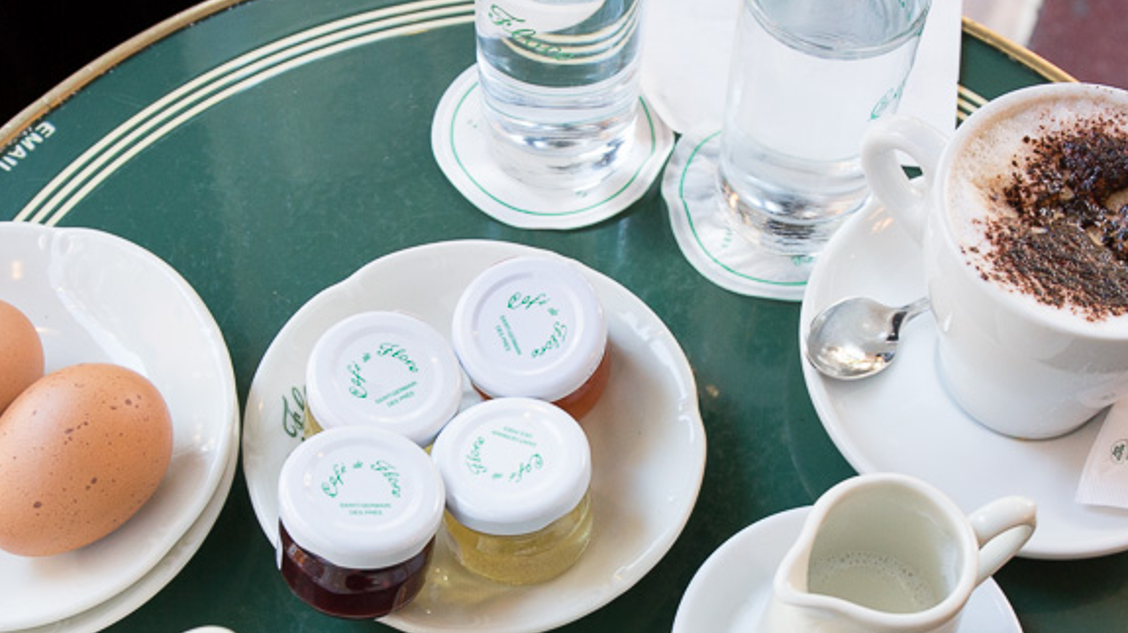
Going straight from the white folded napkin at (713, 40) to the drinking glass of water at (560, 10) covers 10.1 cm.
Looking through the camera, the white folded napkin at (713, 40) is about 80.4 cm away.
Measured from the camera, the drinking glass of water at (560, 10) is 72.1 cm away.
